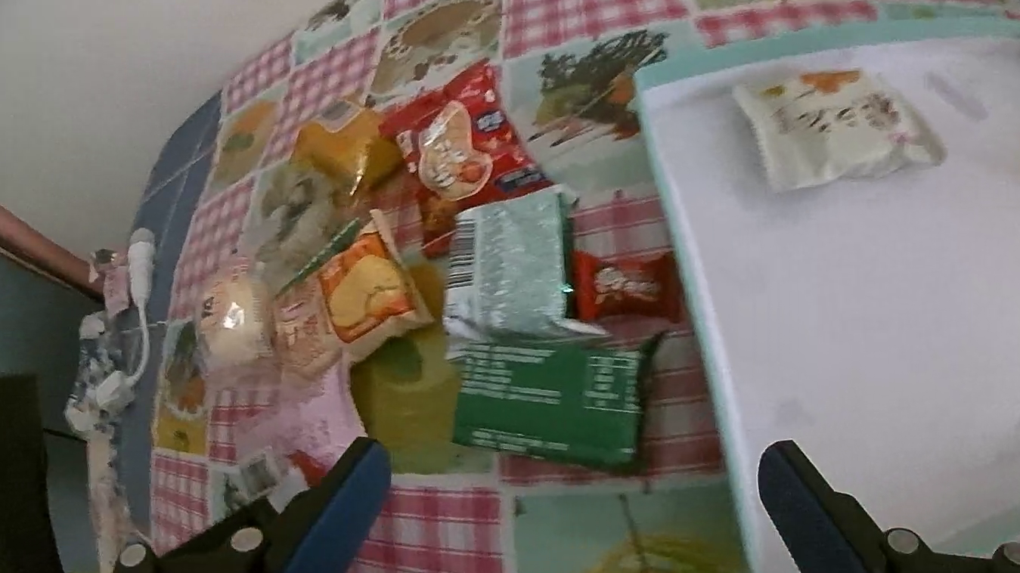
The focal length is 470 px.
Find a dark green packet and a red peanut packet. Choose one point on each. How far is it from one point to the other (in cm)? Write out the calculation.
Dark green packet: at (568, 404), depth ≈ 16.0 cm
Red peanut packet: at (619, 284), depth ≈ 17.7 cm
Offset across the image ≈ 4.6 cm
Depth offset = 17.7 - 16.0 = 1.7 cm
Total distance = √(offset across the image² + depth offset²) = √(4.6² + 1.7²) = 4.9 cm
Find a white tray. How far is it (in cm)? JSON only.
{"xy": [959, 356], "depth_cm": 13.6}
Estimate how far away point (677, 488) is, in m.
0.161
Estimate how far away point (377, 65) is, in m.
0.318
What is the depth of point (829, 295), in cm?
16.2
